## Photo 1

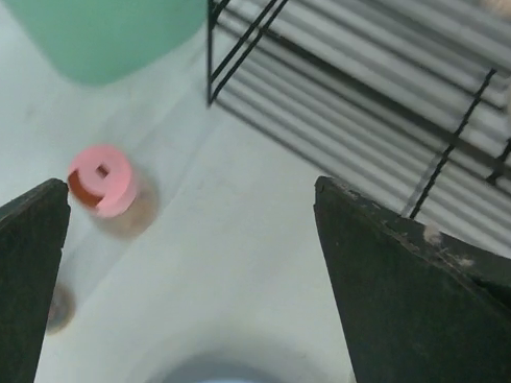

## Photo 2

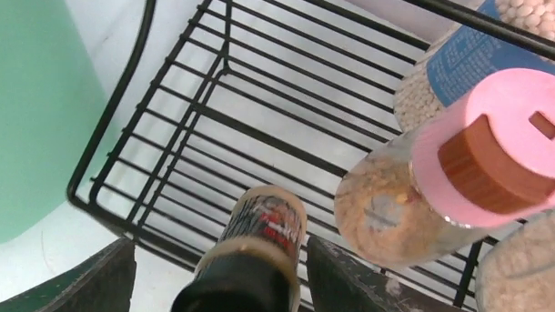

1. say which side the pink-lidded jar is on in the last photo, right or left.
Right
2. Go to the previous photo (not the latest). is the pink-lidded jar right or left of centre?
Left
